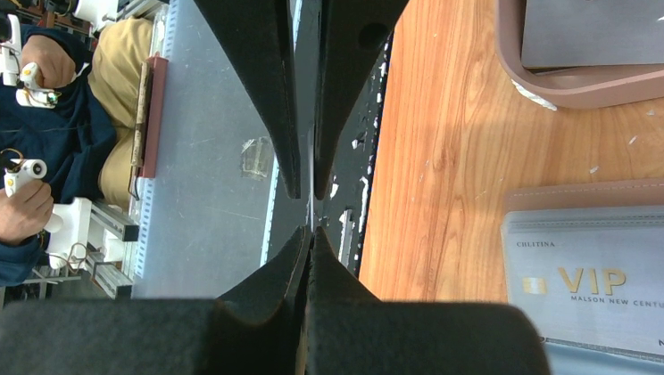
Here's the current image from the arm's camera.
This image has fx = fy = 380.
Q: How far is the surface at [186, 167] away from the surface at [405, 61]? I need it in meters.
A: 0.378 m
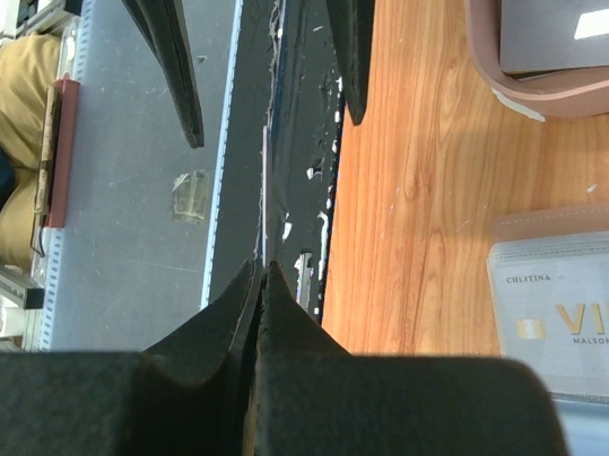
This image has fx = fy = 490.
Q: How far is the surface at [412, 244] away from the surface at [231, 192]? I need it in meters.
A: 0.170 m
